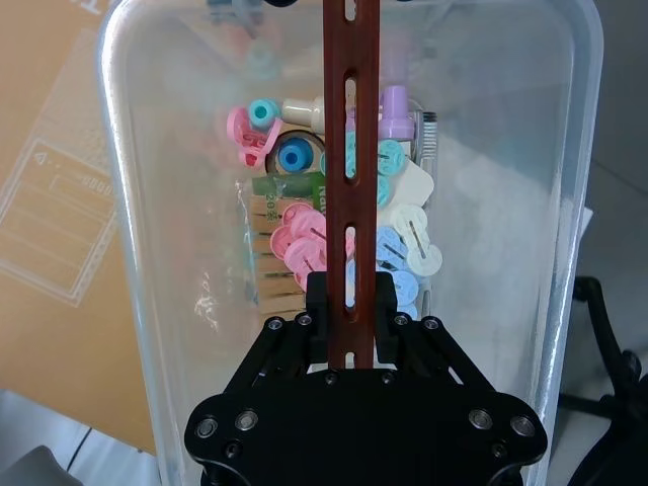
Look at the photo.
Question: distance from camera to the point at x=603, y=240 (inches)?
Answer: 41.7 in

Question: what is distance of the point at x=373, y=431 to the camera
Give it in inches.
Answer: 4.2 in

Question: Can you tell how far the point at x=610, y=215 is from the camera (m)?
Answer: 1.048 m

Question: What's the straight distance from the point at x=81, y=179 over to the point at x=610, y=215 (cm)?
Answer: 120.5 cm

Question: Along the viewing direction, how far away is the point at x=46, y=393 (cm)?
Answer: 50.4 cm

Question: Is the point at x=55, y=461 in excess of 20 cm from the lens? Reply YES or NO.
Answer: YES

